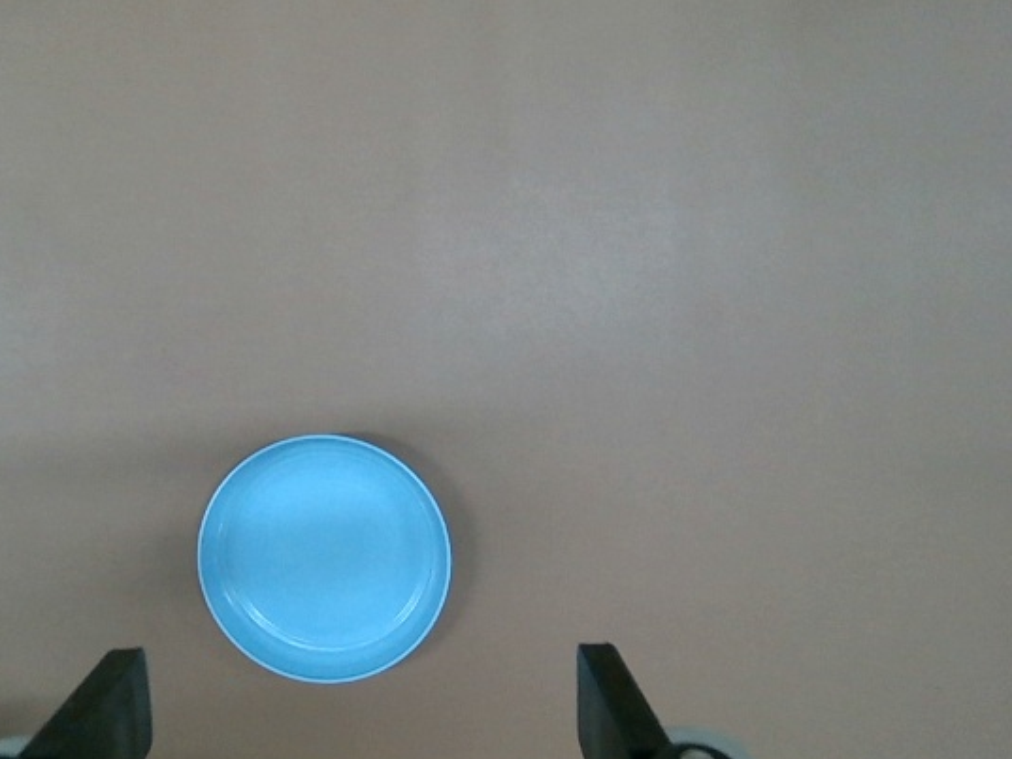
### Before I do anything, I need to know how wide the blue plate is. A rough figure will do. Tell me briefly.
Looks like 20 cm.

### How far away does the blue plate sit from the point where this was shot? A rough figure will do. Tell me briefly.
Roughly 58 cm.

